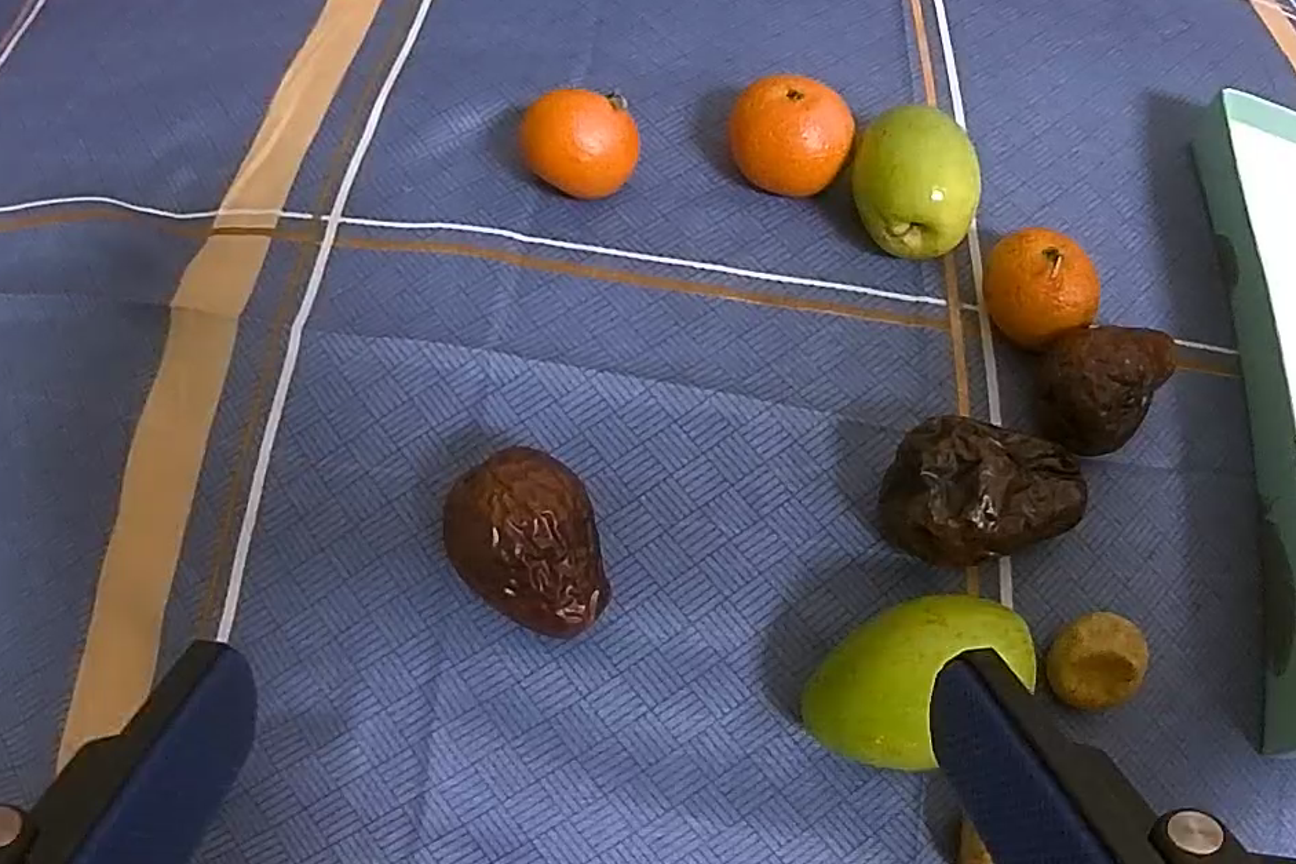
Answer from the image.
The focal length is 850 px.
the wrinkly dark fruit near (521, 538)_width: 33 mm
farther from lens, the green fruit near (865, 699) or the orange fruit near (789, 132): the orange fruit
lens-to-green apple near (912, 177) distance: 213 mm
